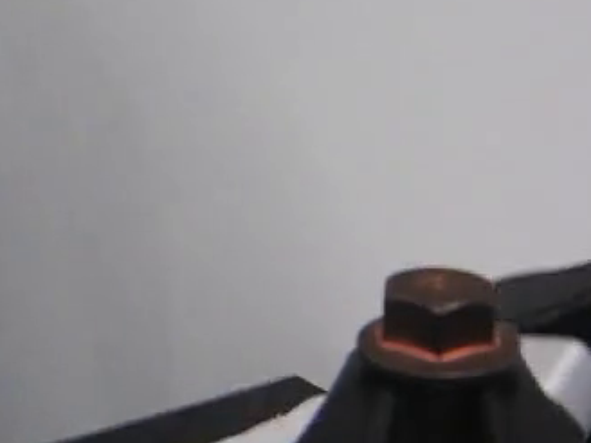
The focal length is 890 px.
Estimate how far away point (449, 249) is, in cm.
87.2
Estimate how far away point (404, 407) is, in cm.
10.9
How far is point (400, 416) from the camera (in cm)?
10.9
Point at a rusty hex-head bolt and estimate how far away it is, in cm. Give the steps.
Location: (440, 310)
Endpoints: (384, 311), (496, 311)
Apparent size = 496 - 384 = 112 px
Actual size ≈ 1.4 cm
Distance from the camera = focal length × actual size / apparent size = 890 × 1.4 / 112 = 11.1 cm
